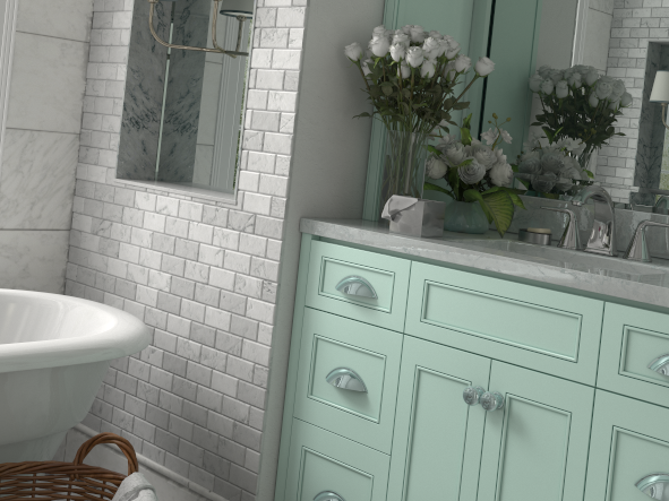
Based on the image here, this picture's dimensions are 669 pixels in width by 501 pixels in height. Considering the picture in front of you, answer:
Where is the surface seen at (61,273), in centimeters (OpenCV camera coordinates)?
(-109, 9, 398)

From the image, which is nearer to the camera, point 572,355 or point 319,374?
point 572,355

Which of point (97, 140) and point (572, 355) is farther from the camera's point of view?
point (97, 140)

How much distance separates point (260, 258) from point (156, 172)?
88 cm

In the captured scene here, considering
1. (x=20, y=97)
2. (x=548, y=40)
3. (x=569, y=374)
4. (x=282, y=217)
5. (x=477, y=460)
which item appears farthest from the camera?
(x=20, y=97)

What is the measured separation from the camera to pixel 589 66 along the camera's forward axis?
10.8ft

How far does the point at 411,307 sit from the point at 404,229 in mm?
240

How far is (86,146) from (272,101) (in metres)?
1.08

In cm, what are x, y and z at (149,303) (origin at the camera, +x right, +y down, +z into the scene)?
(-66, 19, 361)

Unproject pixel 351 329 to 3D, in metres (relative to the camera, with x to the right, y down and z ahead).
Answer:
(0.05, 0.23, 3.05)

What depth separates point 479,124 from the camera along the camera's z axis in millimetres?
3580

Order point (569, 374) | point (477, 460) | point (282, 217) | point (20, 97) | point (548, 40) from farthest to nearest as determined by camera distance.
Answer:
point (20, 97)
point (548, 40)
point (282, 217)
point (477, 460)
point (569, 374)

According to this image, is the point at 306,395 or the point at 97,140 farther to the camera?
the point at 97,140

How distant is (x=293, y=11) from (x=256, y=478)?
1.47 metres

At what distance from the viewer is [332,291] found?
3.11m

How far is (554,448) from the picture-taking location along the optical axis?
2.60m

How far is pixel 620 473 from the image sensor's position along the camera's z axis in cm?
248

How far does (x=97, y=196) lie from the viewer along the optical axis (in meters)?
3.84

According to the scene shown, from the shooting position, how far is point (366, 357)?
302cm

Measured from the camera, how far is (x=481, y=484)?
2.74 meters

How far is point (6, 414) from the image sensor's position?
2.74m

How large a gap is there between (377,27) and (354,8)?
0.57ft

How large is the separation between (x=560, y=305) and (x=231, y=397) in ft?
3.99
